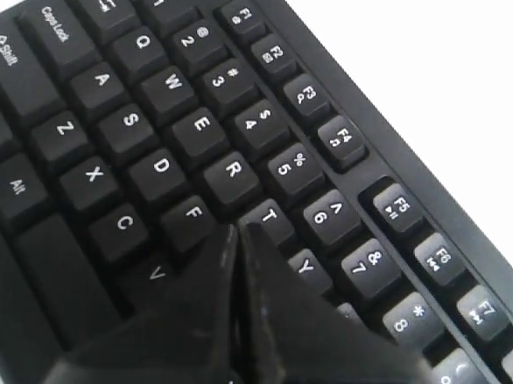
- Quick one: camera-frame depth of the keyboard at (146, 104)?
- 5.8 inches
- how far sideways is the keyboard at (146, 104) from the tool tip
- left 1.2 inches
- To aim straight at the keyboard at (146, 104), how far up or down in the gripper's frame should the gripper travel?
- up 1.5 inches
